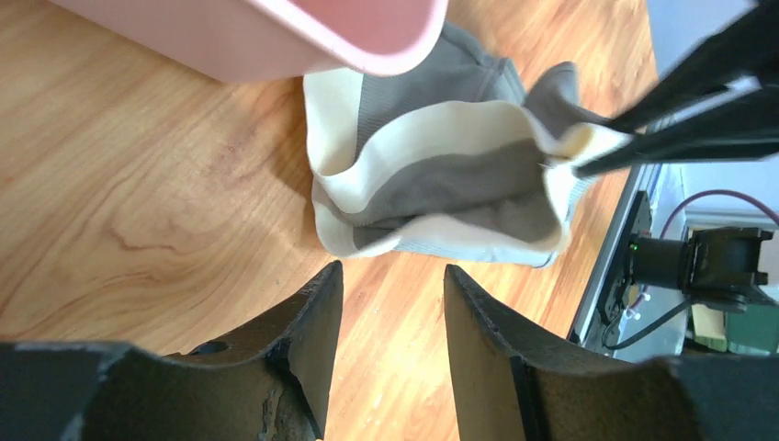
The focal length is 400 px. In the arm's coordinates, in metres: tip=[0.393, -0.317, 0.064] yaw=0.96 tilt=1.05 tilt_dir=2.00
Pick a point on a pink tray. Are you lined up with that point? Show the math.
Pink tray: at (244, 40)
Where the gripper would land if it went straight down: (315, 255)
Gap right in the picture ≈ -0.059 m
Gap up in the picture ≈ 0.066 m
Picture right, in the arm's axes = (cos(yaw), sin(yaw)) = (cos(0.96), sin(0.96)) = (0.574, 0.819)
Picture up, in the arm's axes = (-sin(yaw), cos(yaw)) = (-0.819, 0.574)
Move = gap right · picture right + gap up · picture up = -0.059 · (0.574, 0.819) + 0.066 · (-0.819, 0.574) = (-0.088, -0.010) m
Target = tip + move = (0.393, -0.317) + (-0.088, -0.010) = (0.305, -0.327) m
Distance to move = √((-0.088)² + (-0.010)²) = 0.089 m
Lined up (within 0.02 m)? 0.089 ≥ 0.02, so no
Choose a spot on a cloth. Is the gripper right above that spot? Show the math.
Cloth: at (445, 151)
Where the gripper would land if it went straight down: (315, 255)
Gap right in the picture ≈ 0.046 m
Gap up in the picture ≈ 0.051 m
Picture right, in the arm's axes = (cos(yaw), sin(yaw)) = (cos(0.96), sin(0.96)) = (0.574, 0.819)
Picture up, in the arm's axes = (-sin(yaw), cos(yaw)) = (-0.819, 0.574)
Move = gap right · picture right + gap up · picture up = 0.046 · (0.574, 0.819) + 0.051 · (-0.819, 0.574) = (-0.015, 0.067) m
Target = tip + move = (0.393, -0.317) + (-0.015, 0.067) = (0.378, -0.250) m
Distance to move = √((-0.015)² + 0.067²) = 0.069 m
Lined up (within 0.02 m)? 0.069 ≥ 0.02, so no
